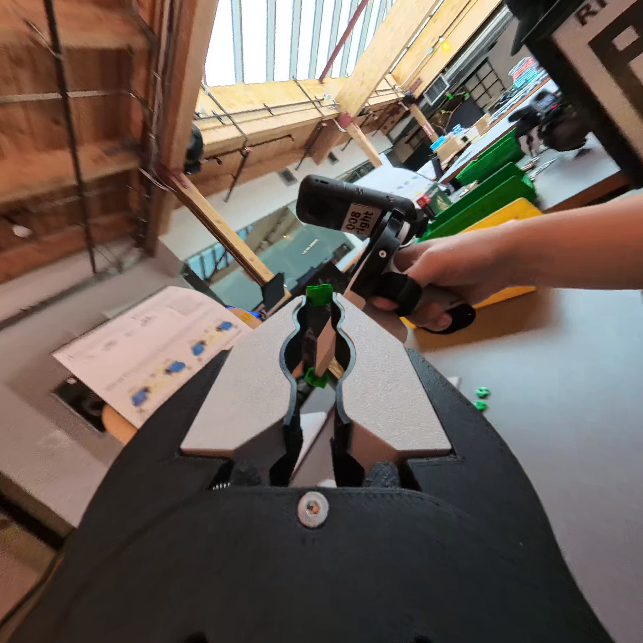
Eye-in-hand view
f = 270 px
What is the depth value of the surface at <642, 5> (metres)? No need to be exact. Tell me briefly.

0.3 m, roughly.

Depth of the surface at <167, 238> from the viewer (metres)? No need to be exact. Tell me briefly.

Roughly 4.3 m from the viewpoint.

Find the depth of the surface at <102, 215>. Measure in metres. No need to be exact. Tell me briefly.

About 3.8 m from the camera.

